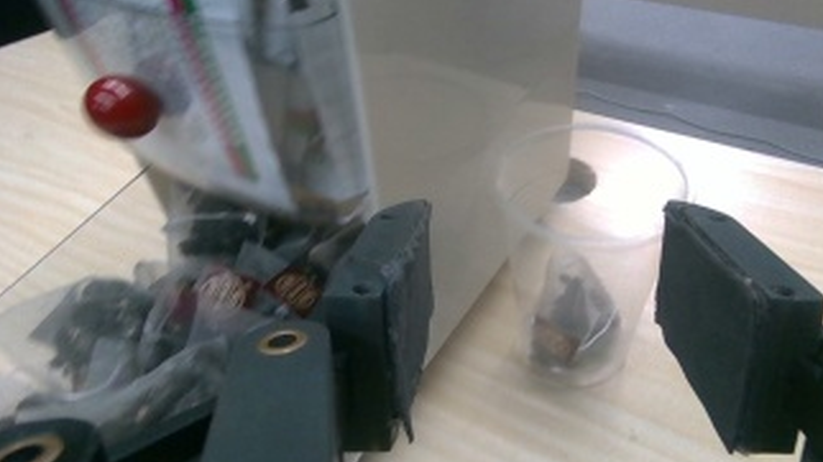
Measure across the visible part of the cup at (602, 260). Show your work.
Physical size ≈ 10.4 cm
Endpoints: (584, 125), (617, 370)
Size in the image = √((617 − 584)² + (370 − 125)²) = 247 px
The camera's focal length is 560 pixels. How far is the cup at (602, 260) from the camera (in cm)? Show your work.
Depth = focal length × physical size / size in the image = 560 × 10.4 / 247 = 23.6 cm
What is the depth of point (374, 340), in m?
0.071
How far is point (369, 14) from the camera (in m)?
0.126
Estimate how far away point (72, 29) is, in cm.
15.6
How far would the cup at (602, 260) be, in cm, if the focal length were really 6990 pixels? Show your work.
Depth = focal length × physical size / size in the image = 6990 × 10.4 / 247 = 294.3 cm
